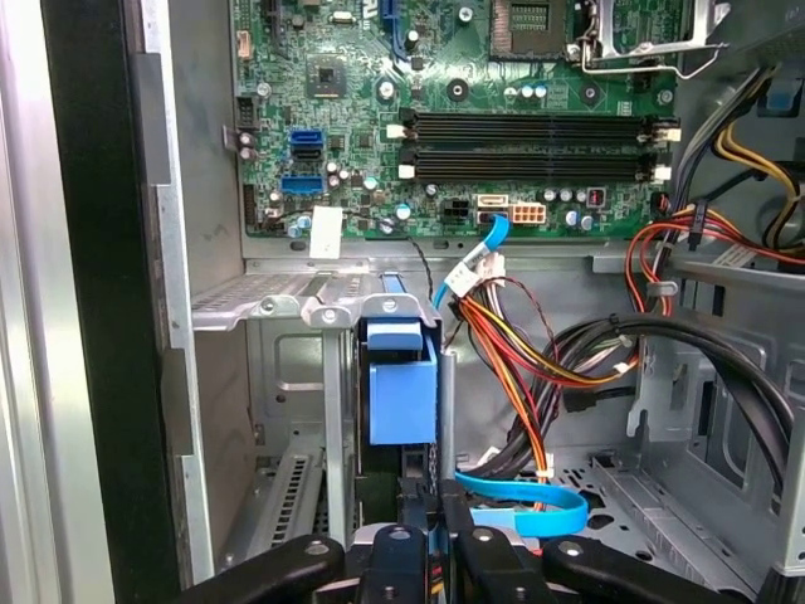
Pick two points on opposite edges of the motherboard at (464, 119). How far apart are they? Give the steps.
Real size ≈ 23.8 cm
Edge pixels: (235, 119), (672, 119)
Apparent size = 672 - 235 = 437 px
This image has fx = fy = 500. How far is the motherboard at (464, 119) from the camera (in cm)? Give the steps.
Depth = focal length × real size / apparent size = 500 × 23.8 / 437 = 27.2 cm
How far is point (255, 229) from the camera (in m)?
0.28
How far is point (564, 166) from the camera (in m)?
0.28
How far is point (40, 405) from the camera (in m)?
0.13
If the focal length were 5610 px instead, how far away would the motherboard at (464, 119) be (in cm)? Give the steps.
Depth = focal length × real size / apparent size = 5610 × 23.8 / 437 = 305.5 cm
